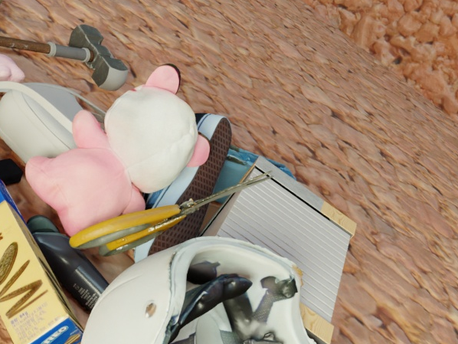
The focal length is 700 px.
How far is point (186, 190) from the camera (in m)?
0.855
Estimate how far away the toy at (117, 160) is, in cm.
79.5
